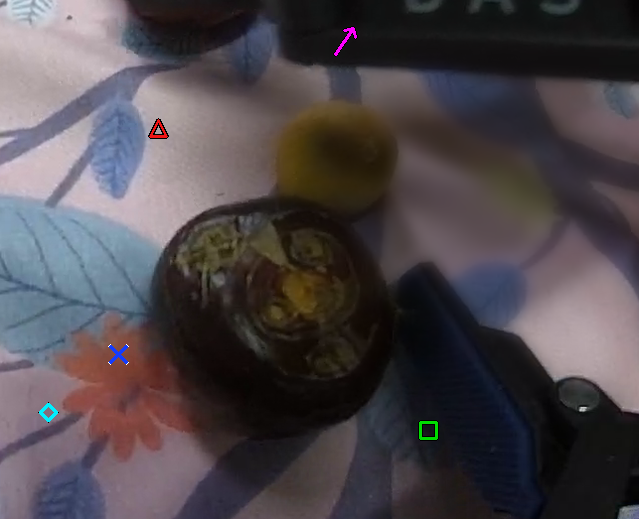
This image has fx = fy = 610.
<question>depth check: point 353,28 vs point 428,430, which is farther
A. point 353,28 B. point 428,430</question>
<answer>B.</answer>
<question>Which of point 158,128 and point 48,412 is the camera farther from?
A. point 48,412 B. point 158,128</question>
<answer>B.</answer>
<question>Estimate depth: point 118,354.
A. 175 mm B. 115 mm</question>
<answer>B.</answer>
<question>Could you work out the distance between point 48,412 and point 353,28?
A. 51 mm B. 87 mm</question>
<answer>B.</answer>
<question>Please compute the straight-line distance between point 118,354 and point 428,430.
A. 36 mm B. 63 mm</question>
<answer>B.</answer>
